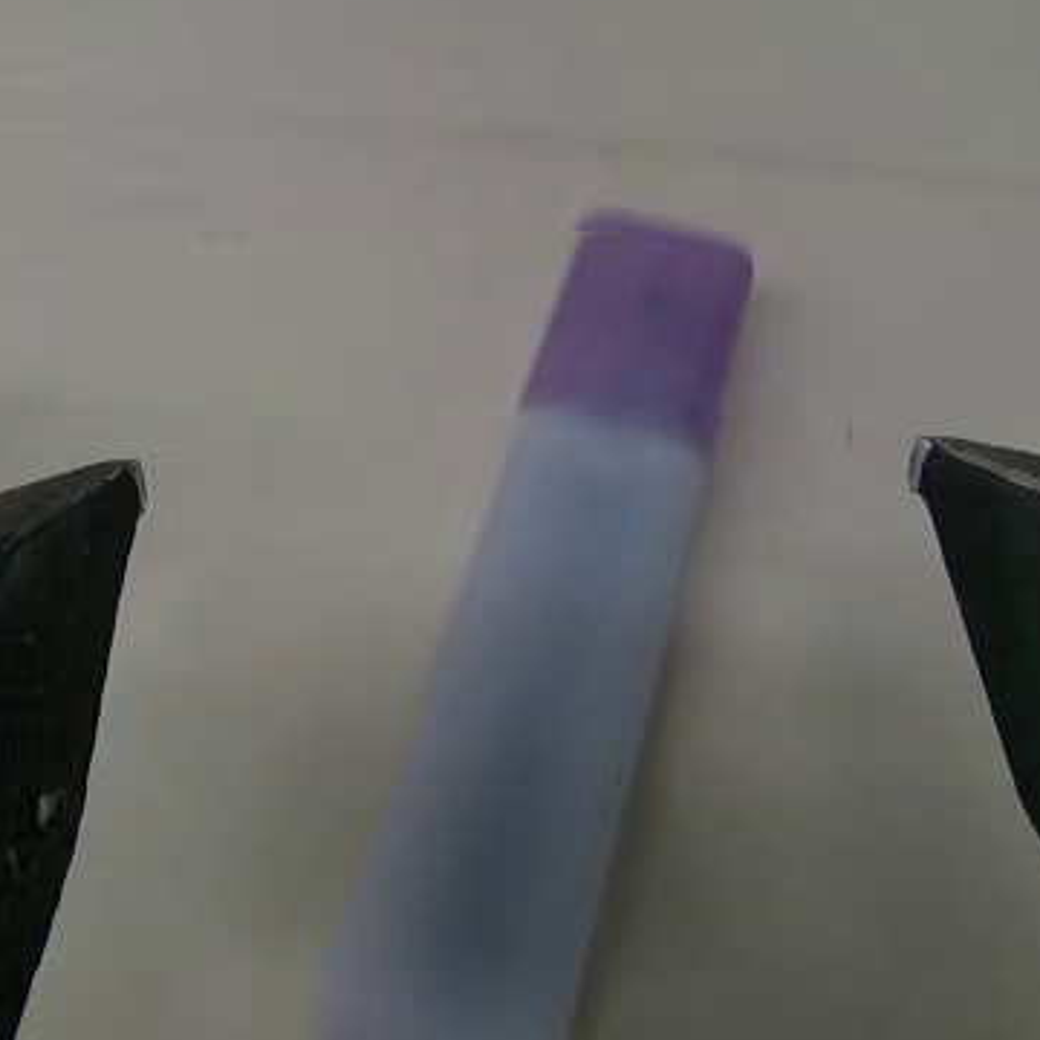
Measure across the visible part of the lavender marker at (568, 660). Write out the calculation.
Physical size ≈ 2.6 cm
Edge pixels: (446, 629), (658, 684)
Size in the image = √((658 − 446)² + (684 − 629)²) = 219 px
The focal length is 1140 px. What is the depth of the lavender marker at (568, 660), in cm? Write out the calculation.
Distance from the camera = focal length × physical size ÷ size in the image = 1140 × 2.6 ÷ 219 = 13.5 cm
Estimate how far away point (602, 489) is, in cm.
14.4
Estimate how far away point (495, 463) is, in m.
0.159
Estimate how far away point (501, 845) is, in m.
0.121
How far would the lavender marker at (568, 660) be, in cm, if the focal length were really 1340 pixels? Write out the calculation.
Distance from the camera = focal length × physical size ÷ size in the image = 1340 × 2.6 ÷ 219 = 15.9 cm
